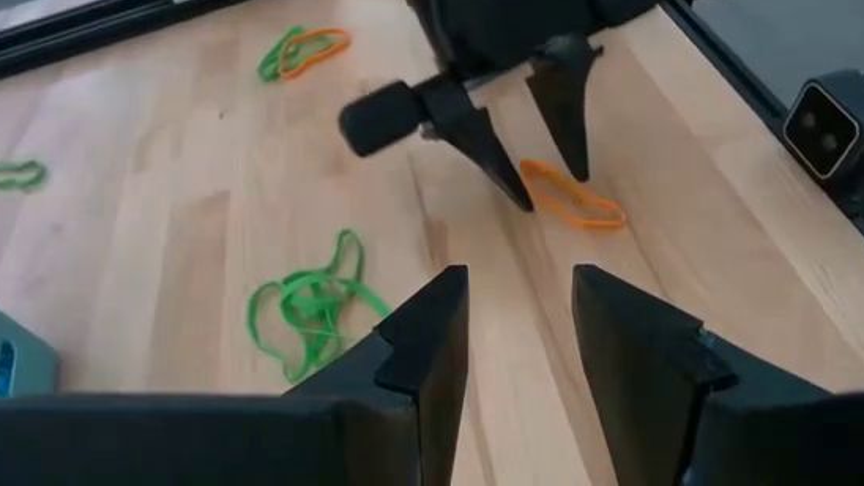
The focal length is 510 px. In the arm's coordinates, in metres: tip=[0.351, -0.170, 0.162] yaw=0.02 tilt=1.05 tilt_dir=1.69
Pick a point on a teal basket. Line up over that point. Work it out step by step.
Teal basket: at (8, 358)
Where the gripper would land: (555, 473)
Gap right in the picture ≈ -0.297 m
Gap up in the picture ≈ 0.060 m
Picture right, in the arm's axes = (cos(yaw), sin(yaw)) = (cos(0.02), sin(0.02)) = (1.000, 0.020)
Picture up, in the arm's axes = (-sin(yaw), cos(yaw)) = (-0.020, 1.000)
Move = gap right · picture right + gap up · picture up = -0.297 · (1.000, 0.020) + 0.060 · (-0.020, 1.000) = (-0.298, 0.054) m
New position = tip + move = (0.351, -0.170) + (-0.298, 0.054) = (0.053, -0.116) m
Distance to move = √((-0.298)² + 0.054²) = 0.303 m
Lined up to begin with (within 0.02 m)? 0.303 ≥ 0.02, so no
